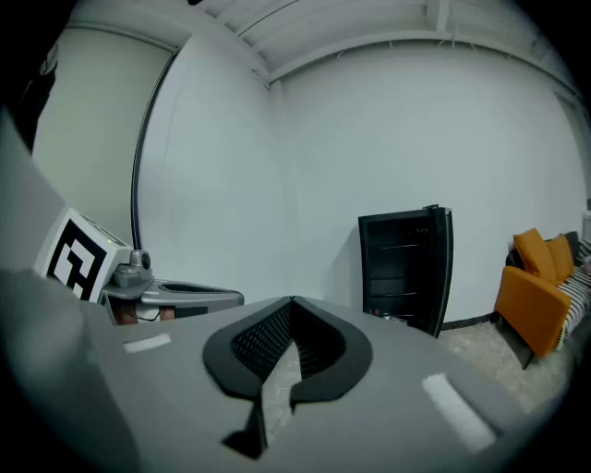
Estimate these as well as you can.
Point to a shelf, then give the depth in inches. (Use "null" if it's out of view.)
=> (404, 246), 30.0 inches
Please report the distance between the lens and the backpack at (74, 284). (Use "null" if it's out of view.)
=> null
